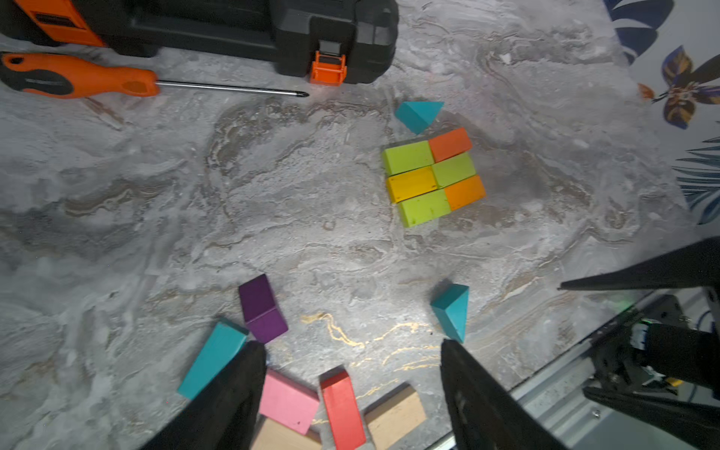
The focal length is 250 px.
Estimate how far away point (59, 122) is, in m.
0.231
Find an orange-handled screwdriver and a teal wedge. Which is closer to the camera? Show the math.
Orange-handled screwdriver: pixel (78, 80), depth ≈ 21.9 cm
Teal wedge: pixel (418, 114), depth ≈ 29.8 cm
Depths: 21.9 < 29.8
Answer: orange-handled screwdriver
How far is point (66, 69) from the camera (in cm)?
21.4
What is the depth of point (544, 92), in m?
0.398
